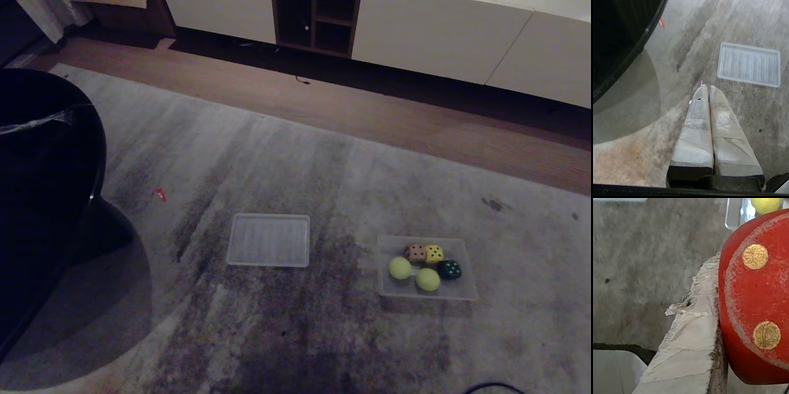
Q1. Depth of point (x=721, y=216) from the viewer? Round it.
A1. approx. 72 cm

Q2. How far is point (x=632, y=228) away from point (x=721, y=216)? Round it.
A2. approx. 21 cm

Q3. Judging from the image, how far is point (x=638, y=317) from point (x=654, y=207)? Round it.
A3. approx. 26 cm

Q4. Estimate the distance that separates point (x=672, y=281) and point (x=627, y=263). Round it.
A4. approx. 12 cm

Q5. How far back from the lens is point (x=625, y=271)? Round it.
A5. approx. 76 cm

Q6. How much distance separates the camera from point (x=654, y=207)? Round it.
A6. approx. 77 cm

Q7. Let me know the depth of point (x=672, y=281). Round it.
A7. approx. 72 cm

